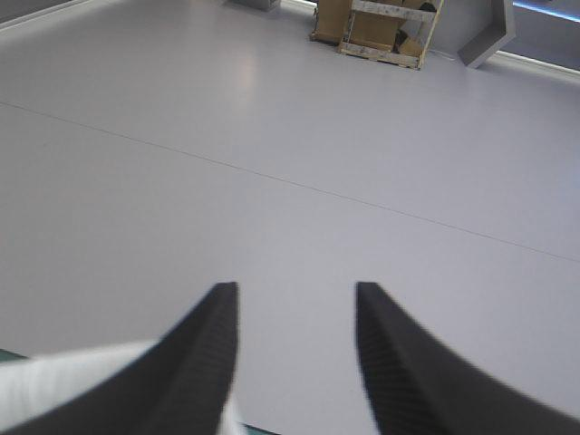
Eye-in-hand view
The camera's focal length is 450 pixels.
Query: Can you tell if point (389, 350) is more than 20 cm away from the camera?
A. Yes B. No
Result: B.
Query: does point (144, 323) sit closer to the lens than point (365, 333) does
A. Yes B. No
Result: B.
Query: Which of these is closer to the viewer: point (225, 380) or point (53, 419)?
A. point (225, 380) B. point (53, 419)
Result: B.
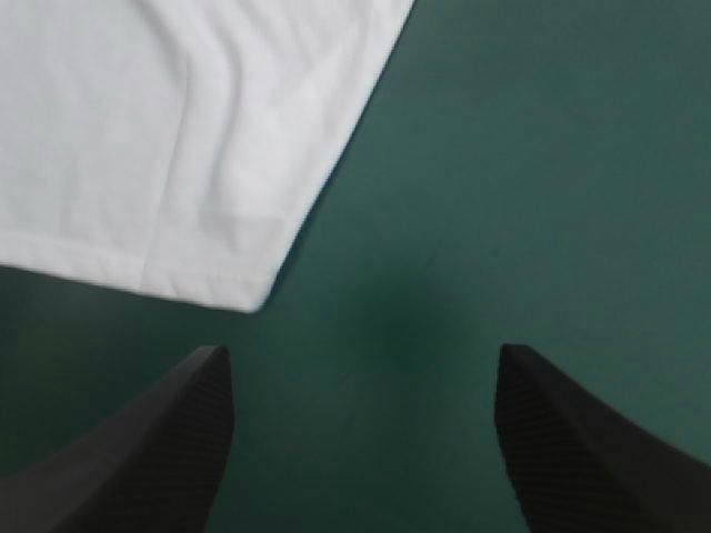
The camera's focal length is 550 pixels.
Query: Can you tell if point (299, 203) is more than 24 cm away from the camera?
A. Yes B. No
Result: A.
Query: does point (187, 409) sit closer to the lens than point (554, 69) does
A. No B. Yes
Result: B.
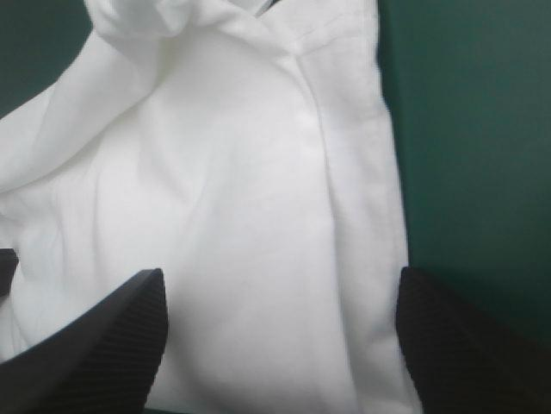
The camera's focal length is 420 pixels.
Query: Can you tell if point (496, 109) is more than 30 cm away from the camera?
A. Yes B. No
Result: B.
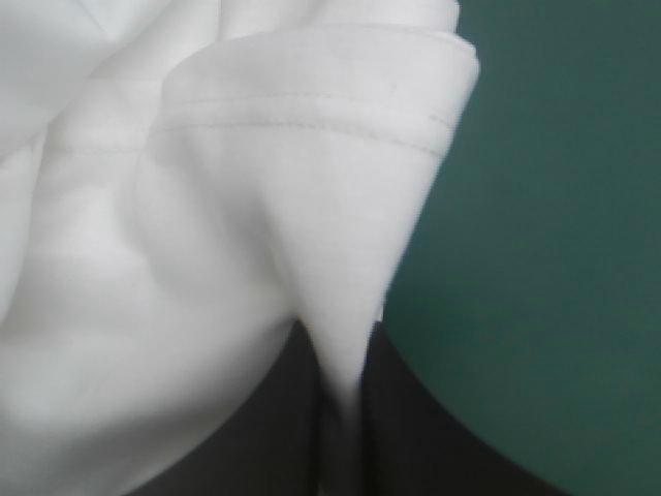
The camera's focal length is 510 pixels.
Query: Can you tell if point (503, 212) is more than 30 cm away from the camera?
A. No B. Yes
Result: A.
